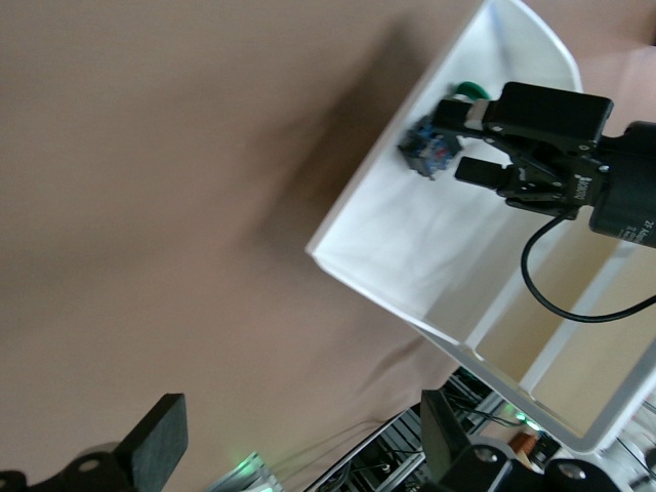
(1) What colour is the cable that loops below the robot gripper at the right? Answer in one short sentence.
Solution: The cable is black.
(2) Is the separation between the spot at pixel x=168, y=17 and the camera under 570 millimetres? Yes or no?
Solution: yes
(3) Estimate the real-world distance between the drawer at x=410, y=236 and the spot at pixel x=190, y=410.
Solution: 312 millimetres
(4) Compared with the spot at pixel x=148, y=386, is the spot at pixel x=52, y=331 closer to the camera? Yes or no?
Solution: yes
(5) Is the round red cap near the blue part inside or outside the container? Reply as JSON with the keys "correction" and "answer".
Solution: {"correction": "The round cap is green, not red.", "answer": "It is inside the container."}
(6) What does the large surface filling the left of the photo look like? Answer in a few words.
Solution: A plain, brownish-tan surface
